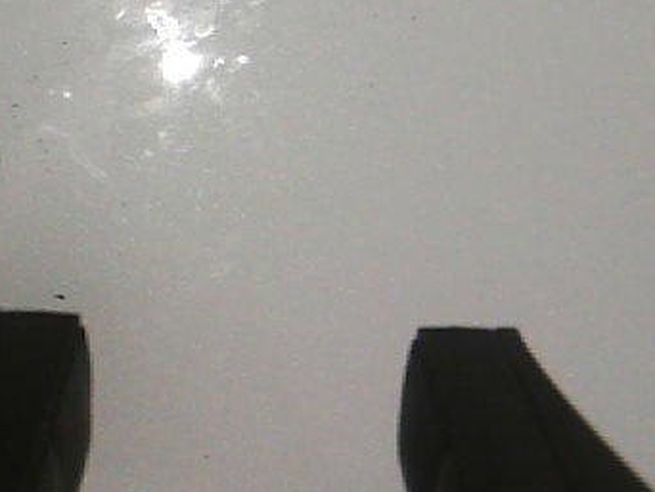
Prompt: What's the distance from my viewpoint to point (73, 257)?
[A] 96.7cm [B] 16.4cm [C] 53.5cm [D] 29.6cm
Response: D

Prompt: depth from camera for point (20, 75)
[A] 31.4cm [B] 17.0cm [C] 58.0cm
Response: A

Prompt: How far away from the viewer does point (175, 360) sit?
[A] 18.2cm [B] 29.0cm
Response: B

Prompt: Between point (205, 211) and point (73, 257), how far is it?
[A] 1.3cm [B] 4.5cm [C] 8.4cm [D] 2.4cm
Response: B

Prompt: Calculate the distance from point (307, 441) to point (96, 87).
[A] 6.7cm [B] 3.3cm [C] 13.7cm
Response: C

Prompt: Not the pixel distance, the real one: how far is point (230, 94) from point (20, 75)?
[A] 5.0cm [B] 3.4cm [C] 7.3cm [D] 2.3cm
Response: C

Prompt: From where this photo was taken, how far away is point (96, 87)?
[A] 18.4cm [B] 93.7cm [C] 54.4cm [D] 31.6cm
Response: D

Prompt: How far does point (205, 211) lie from the point of view of this shot?
[A] 14.4cm [B] 30.6cm [C] 139.0cm [D] 65.2cm
Response: B

